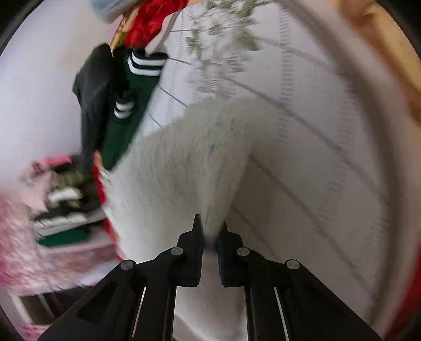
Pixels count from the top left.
Prompt: Seen from the camera, which is farther off, the spot at <193, 178> or the spot at <253, 263>?
Response: the spot at <193, 178>

Prompt: camera to the spot at <228, 149> longer than camera to the sweater near <184, 162>? True or false?
Response: false

Prompt: I'm trying to figure out if the spot at <179, 123> or the spot at <346, 160> is closer to the camera. Which?
Response: the spot at <346, 160>

Prompt: From where this photo was taken, how far away is the spot at <147, 80>? [centimeters]
Response: ~19.0 cm

Prompt: does the camera sit more than 10 cm from the spot at <161, 49>
True or false?
Response: true

